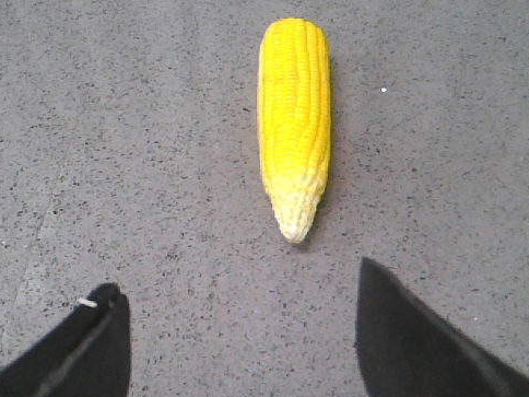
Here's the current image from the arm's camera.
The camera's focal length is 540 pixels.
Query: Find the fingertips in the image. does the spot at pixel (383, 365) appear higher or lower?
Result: Lower.
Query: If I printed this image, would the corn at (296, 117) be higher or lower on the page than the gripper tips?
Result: Higher.
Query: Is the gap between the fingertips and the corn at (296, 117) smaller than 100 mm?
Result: No.
